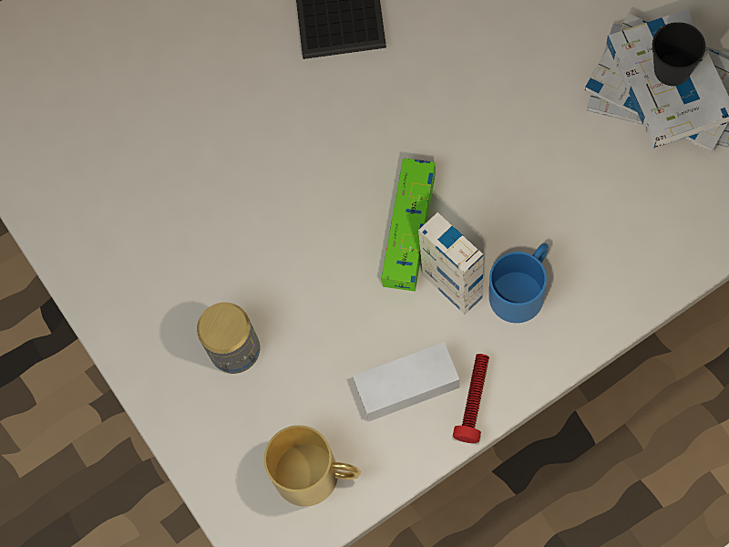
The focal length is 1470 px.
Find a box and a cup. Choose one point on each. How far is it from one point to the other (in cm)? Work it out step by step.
Box: at (408, 224), depth ≈ 212.8 cm
Cup: at (676, 52), depth ≈ 217.3 cm
Gap in the image plane ≈ 47.3 cm
Depth gap = 217.3 - 212.8 = 4.5 cm
Straight-line distance = √(gap in the image plane² + depth gap²) = √(47.3² + 4.5²) = 47.5 cm
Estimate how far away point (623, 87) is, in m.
2.198
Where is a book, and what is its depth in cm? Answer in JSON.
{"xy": [662, 100], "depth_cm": 215.9}
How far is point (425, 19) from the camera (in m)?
2.285
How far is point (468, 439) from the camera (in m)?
2.033
